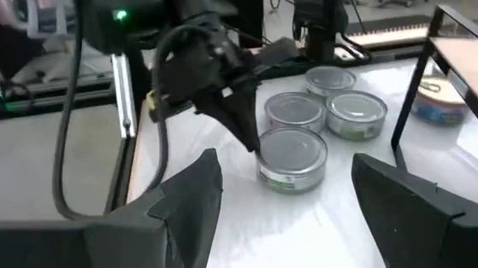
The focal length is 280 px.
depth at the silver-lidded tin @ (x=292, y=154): 0.332 m
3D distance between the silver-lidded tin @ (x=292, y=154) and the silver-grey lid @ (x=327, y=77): 0.207 m
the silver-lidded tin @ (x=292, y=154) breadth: 0.078 m
